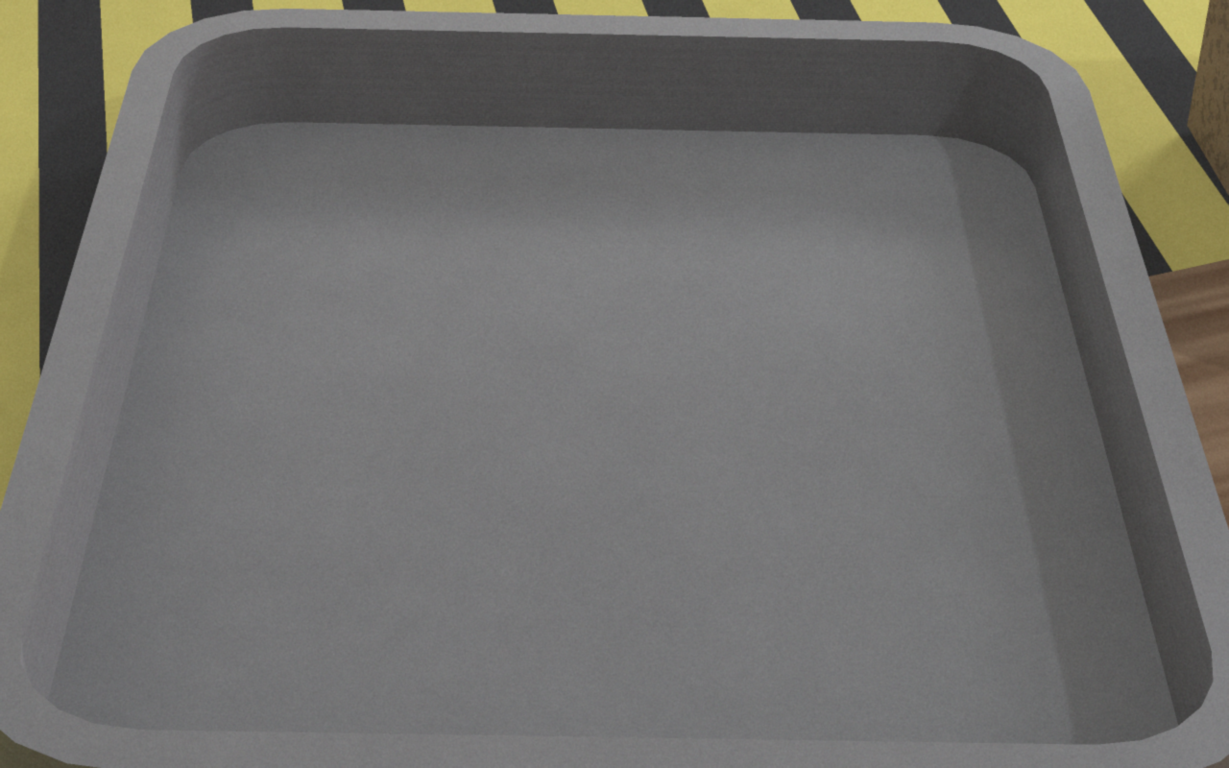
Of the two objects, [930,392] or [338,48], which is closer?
[930,392]

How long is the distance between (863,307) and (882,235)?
2.4 cm

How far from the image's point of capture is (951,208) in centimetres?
47.3

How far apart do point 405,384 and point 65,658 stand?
81mm

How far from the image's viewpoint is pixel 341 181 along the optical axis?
0.47 m

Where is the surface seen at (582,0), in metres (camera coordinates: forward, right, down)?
(0.543, -0.007, -0.080)

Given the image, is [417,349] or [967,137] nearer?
[417,349]

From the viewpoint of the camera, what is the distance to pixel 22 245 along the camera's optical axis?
46.0cm

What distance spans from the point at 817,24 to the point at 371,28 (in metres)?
0.08

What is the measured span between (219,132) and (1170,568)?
0.21 m

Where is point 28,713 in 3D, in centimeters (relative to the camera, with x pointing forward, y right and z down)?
(32.9, -7.4, 4.2)

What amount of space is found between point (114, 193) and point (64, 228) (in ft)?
0.12

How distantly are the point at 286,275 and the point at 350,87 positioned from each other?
2.11 inches

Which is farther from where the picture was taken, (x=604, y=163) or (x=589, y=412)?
(x=604, y=163)

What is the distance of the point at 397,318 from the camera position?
439 mm

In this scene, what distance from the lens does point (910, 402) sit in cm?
42.3

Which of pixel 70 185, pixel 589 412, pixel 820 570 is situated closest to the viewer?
pixel 820 570

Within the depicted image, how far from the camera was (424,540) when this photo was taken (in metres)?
0.39

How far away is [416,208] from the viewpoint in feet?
1.53

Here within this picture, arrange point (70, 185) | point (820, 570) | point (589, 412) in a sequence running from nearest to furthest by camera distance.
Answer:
point (820, 570)
point (589, 412)
point (70, 185)

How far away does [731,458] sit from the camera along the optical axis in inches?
16.13

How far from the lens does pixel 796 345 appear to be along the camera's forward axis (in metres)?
0.44

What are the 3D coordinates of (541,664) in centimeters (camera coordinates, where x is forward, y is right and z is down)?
(36.9, -1.0, 4.0)
